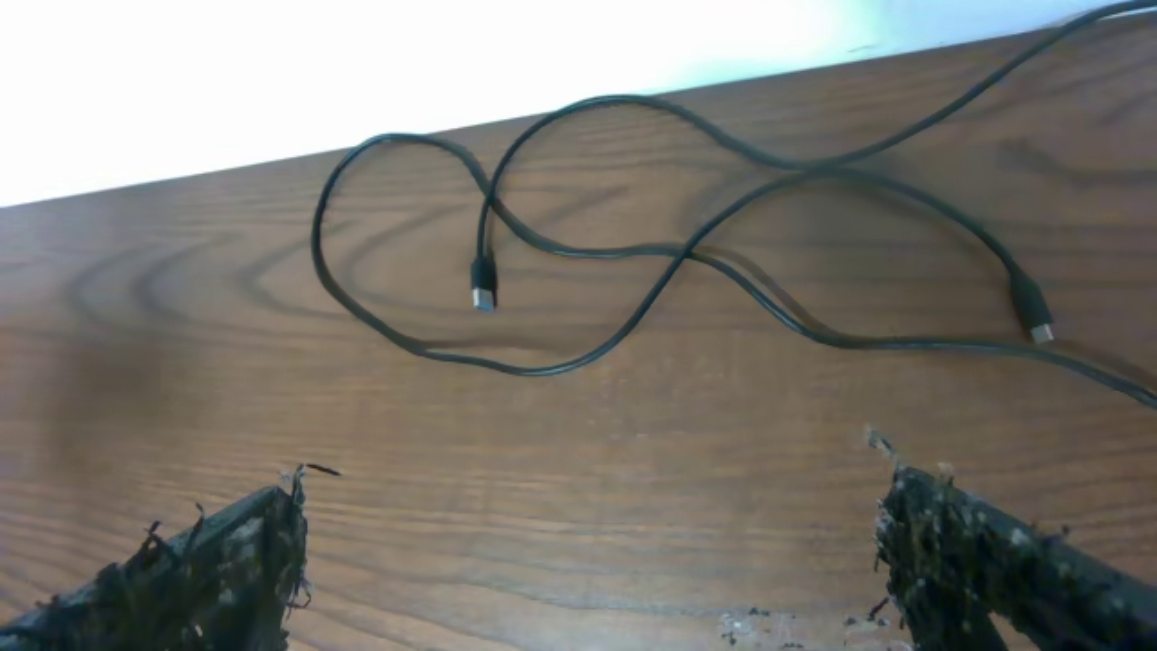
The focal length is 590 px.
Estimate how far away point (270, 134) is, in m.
0.44
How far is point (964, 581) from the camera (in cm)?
6.9
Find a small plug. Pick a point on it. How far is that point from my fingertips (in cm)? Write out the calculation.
Where the fingertips would meet: at (572, 538), depth ≈ 9.5 cm
Small plug: at (483, 272), depth ≈ 36.9 cm
Forward = object depth - fingertip depth = 36.9 - 9.5 = 27.4 cm
Right of the fingertips ≈ -5.6 cm
Down from the fingertips ≈ -6.7 cm
Total distance = sqrt(forward^2 + right^2 + down^2) = sqrt(27.4^2 + (-5.6)^2 + (-6.7)^2) = 28.8 cm
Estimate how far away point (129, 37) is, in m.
0.35
